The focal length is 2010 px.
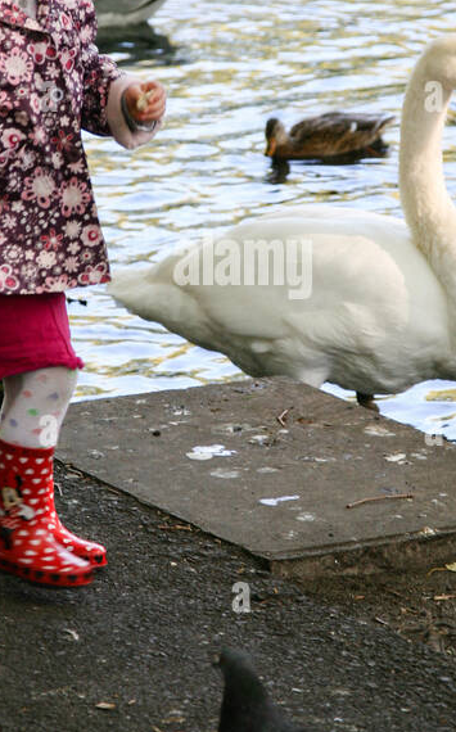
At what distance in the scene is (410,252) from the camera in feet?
23.0

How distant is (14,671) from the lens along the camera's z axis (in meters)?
4.29

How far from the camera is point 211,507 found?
203 inches

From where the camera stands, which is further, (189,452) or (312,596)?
(189,452)

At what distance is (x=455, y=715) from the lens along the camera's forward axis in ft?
13.4

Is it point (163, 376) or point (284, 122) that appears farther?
point (284, 122)

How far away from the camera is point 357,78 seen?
11.1m

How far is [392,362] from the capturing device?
6.94 metres

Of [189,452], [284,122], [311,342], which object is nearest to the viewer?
[189,452]

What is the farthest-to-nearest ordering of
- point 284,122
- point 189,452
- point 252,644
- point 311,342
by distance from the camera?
1. point 284,122
2. point 311,342
3. point 189,452
4. point 252,644

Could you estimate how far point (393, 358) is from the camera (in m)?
6.93

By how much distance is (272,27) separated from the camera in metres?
12.1

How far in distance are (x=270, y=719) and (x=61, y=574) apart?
1.32 meters

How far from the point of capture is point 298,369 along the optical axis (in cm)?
696

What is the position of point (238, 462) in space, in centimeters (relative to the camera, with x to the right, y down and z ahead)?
(3, 26, 547)

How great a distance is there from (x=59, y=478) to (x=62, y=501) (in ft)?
0.64

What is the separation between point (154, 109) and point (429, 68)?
2.96 meters

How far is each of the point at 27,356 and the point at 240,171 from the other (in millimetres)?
5294

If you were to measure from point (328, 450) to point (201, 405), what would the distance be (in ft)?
1.77

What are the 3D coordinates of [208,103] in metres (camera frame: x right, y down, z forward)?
(-0.10, -1.42, 10.88)

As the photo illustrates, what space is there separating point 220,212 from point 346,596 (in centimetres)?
461

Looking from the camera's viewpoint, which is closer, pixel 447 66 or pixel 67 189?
pixel 67 189

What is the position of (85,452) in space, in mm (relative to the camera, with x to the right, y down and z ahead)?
(-394, 239, 5572)
